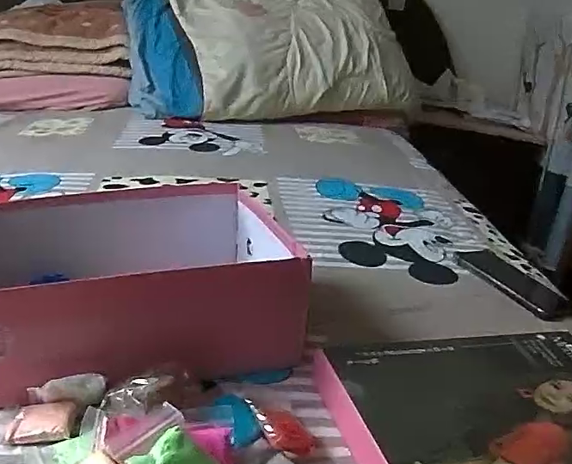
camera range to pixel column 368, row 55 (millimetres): 1572
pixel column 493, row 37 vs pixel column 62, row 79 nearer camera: pixel column 62, row 79
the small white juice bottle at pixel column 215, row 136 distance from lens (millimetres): Not in this picture
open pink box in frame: Yes
